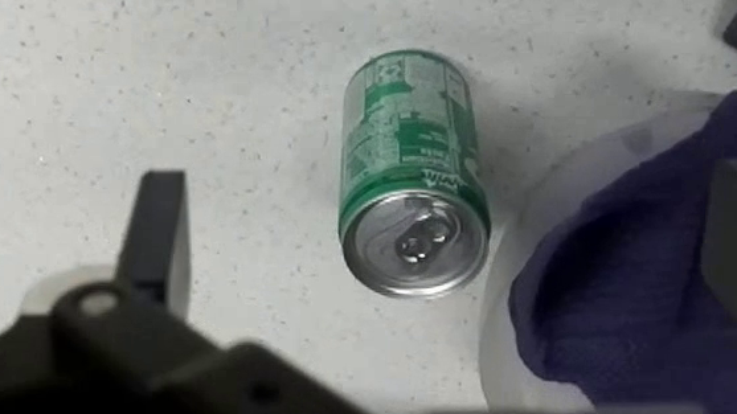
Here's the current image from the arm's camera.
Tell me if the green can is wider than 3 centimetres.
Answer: yes
